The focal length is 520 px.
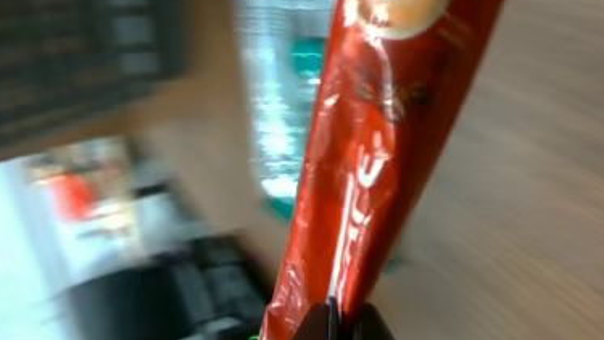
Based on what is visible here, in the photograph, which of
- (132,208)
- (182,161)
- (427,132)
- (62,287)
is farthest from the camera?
(62,287)

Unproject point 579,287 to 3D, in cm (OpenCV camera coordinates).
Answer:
(10.8, 4.6, 19.8)

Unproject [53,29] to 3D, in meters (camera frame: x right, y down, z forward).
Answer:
(-0.214, -0.122, 0.462)

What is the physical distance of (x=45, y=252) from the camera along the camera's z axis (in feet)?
8.94

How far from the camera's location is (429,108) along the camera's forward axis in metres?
0.08

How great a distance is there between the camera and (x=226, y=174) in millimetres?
556

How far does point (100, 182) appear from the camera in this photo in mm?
2328

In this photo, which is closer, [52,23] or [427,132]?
[427,132]

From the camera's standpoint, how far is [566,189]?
0.19 metres

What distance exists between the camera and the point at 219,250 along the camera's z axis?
1.932 ft

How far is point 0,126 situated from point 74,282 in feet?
8.58

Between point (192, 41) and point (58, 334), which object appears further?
point (58, 334)

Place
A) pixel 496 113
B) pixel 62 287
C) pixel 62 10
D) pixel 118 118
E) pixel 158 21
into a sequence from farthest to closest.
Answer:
pixel 62 287 → pixel 118 118 → pixel 158 21 → pixel 62 10 → pixel 496 113

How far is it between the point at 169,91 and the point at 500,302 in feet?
1.67

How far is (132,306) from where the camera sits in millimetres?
2520

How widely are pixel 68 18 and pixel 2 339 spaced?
111.18 inches

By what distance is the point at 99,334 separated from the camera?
2.49 metres

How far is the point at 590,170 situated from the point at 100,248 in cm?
291.2

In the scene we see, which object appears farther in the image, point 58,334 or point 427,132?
point 58,334

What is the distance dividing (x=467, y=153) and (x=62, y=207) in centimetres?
259.4

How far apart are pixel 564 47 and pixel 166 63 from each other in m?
0.43

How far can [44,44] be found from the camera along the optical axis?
18.24 inches

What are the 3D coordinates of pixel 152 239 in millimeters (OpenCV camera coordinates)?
(-681, 314, 2495)
